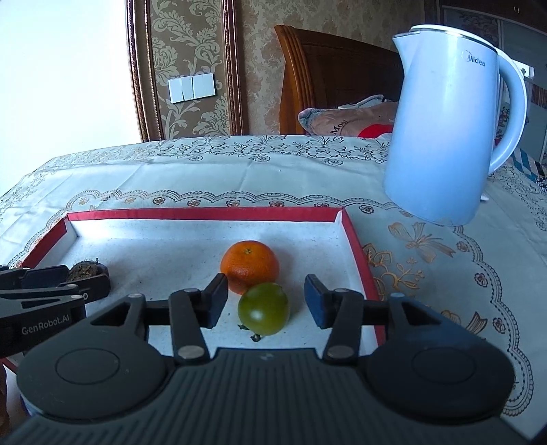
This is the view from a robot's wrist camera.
Of the two, the red-rimmed tray near 204,215 and the green tomato near 264,308, which one is farther back?
the red-rimmed tray
Is it the case that point 97,300 lies farther from the camera than the pale blue kettle near 448,136?
no
whats closer to the camera point 108,262 or the orange near 249,266
the orange near 249,266
